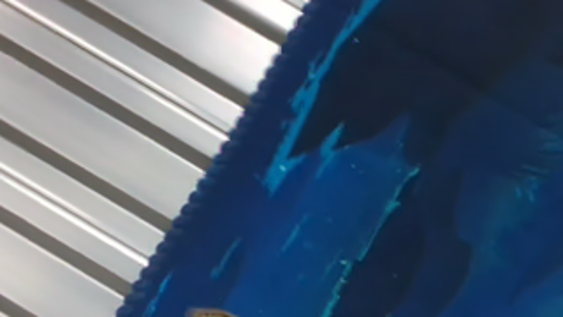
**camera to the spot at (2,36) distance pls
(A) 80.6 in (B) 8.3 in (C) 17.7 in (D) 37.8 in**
(C)

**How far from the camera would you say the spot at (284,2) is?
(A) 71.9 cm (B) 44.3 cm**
(B)

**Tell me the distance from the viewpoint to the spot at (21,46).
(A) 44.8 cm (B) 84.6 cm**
(A)

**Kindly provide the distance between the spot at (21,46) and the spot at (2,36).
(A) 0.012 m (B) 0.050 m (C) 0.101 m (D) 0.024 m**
(A)

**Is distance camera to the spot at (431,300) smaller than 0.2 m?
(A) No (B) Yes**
(A)

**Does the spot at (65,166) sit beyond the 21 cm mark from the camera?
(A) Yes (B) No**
(A)

